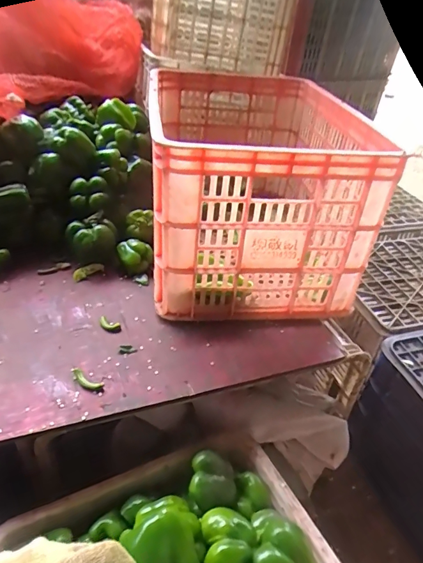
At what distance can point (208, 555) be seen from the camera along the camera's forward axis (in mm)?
465

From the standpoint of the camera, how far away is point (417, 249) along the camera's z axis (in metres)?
1.14

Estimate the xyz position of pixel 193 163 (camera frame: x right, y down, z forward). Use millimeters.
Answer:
(-22, -150, 525)

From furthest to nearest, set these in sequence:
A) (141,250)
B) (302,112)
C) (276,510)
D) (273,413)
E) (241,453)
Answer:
1. (302,112)
2. (141,250)
3. (273,413)
4. (241,453)
5. (276,510)

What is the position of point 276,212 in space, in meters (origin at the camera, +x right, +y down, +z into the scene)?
(0.091, -0.096, 0.579)

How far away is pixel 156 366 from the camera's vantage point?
60.0cm

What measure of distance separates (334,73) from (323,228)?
0.89 m

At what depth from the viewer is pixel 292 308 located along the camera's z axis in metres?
0.69

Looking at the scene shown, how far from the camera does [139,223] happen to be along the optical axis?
0.80 m

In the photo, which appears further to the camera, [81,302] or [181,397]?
[81,302]

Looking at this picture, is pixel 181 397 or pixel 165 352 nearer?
pixel 181 397

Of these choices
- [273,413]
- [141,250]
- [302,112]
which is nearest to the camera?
[273,413]

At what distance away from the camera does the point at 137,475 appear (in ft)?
1.79

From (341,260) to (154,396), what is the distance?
1.131 feet

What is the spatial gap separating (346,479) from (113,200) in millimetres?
744

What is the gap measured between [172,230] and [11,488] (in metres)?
0.55

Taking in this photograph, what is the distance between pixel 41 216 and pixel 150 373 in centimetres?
39.6

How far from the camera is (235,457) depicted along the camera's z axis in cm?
59.4

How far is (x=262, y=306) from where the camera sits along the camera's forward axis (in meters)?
0.70

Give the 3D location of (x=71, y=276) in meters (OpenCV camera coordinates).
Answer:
(-0.257, -0.009, 0.756)

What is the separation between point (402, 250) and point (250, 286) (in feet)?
2.16

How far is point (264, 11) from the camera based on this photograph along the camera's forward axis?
3.259 ft
